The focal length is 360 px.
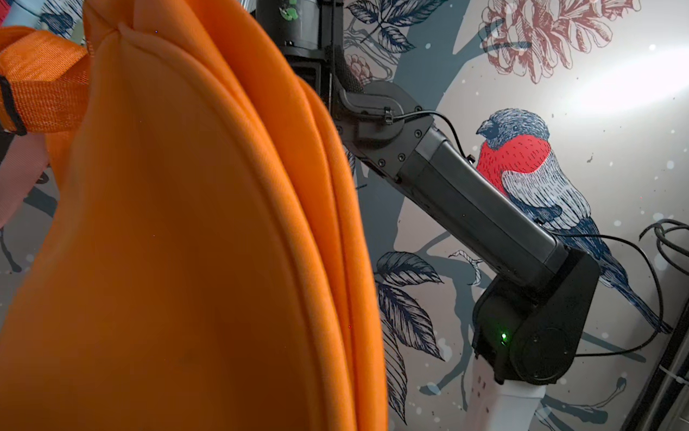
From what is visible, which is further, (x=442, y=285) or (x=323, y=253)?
(x=442, y=285)

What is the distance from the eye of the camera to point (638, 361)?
1.996 feet

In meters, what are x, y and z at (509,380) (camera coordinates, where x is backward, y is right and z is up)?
(-0.343, 0.161, -0.151)

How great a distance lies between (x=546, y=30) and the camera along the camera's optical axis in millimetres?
630

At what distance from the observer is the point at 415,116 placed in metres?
0.292

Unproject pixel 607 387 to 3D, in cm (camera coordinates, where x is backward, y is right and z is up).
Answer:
(-62.3, 47.0, -28.8)

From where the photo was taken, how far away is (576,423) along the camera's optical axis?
25.15 inches

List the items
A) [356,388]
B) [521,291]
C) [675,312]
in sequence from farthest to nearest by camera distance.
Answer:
[675,312], [521,291], [356,388]

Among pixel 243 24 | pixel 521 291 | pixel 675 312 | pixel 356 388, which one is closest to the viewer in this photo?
pixel 356 388

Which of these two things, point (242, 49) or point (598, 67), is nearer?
point (242, 49)

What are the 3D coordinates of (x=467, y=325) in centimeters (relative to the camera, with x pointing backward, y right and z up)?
(-68.6, 23.6, -20.0)

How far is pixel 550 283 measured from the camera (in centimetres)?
32.8

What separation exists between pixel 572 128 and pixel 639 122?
3.92 inches

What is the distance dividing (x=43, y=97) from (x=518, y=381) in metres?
0.464

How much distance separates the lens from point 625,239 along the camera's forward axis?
2.008 ft

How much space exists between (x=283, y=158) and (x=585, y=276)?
1.115 ft

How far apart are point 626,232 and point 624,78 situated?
0.238 metres

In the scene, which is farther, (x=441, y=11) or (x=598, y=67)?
(x=441, y=11)

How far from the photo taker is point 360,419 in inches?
2.46

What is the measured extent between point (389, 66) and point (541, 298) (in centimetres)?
52.2

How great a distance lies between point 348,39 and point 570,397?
762 millimetres

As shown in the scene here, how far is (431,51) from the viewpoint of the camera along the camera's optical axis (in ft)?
2.257

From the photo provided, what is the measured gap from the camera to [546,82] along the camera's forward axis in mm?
634
